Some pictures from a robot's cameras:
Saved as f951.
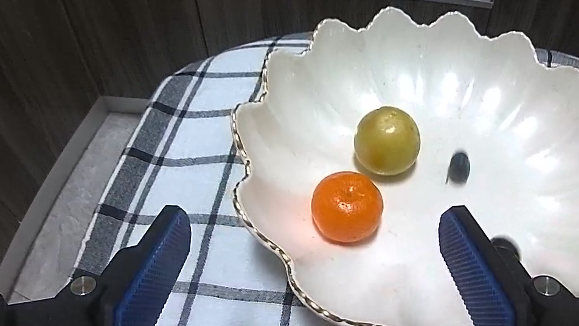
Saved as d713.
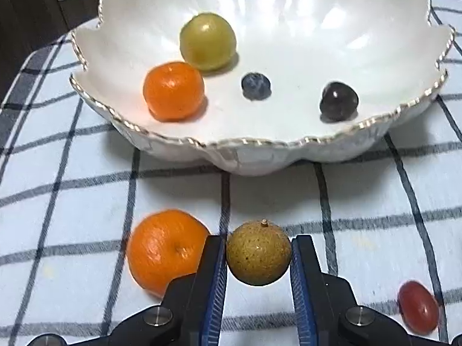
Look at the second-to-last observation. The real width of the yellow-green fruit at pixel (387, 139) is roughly 46 millimetres.
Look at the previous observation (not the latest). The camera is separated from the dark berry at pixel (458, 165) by 272 millimetres.
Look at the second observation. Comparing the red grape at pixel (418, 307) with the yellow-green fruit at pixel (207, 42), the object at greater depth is the yellow-green fruit.
